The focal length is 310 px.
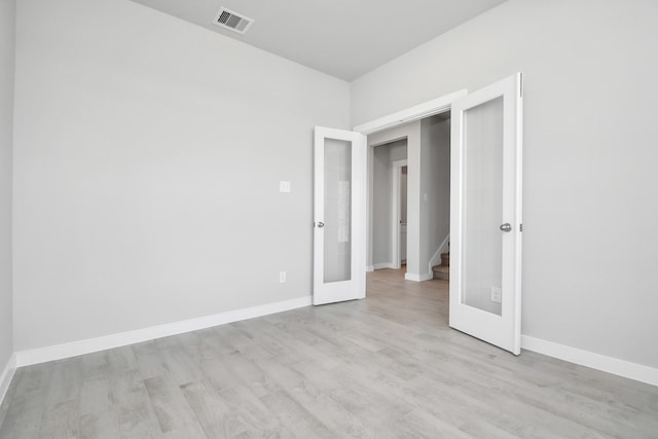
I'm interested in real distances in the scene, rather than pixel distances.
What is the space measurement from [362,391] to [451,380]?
1.99 ft

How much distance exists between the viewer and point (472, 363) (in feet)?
7.35

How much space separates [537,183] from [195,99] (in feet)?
10.3

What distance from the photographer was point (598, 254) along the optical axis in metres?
2.16

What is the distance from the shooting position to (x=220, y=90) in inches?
123

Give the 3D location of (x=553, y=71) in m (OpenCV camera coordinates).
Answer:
(1.74, -1.15, 2.37)

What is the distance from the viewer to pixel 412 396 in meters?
1.83

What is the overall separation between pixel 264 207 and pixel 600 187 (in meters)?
2.93

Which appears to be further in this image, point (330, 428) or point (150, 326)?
point (150, 326)

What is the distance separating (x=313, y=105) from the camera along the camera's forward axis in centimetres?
389

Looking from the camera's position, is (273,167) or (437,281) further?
(437,281)

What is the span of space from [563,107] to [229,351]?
322 centimetres

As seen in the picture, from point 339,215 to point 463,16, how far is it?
244 cm

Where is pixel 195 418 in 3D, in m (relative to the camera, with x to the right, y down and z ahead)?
(-0.71, 1.06, 1.63)

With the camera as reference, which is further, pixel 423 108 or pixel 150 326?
pixel 423 108

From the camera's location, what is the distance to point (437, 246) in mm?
5676

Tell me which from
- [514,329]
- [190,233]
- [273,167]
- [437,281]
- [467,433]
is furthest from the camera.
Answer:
[437,281]

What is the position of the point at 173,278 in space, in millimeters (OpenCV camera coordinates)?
(-1445, 544, 2842)

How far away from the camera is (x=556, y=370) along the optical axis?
2.14 m

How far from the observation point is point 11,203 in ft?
7.14

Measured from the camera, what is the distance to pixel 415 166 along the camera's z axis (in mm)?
5355

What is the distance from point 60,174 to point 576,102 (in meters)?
3.93

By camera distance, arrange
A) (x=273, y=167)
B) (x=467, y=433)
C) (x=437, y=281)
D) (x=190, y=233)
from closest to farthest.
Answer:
(x=467, y=433) < (x=190, y=233) < (x=273, y=167) < (x=437, y=281)
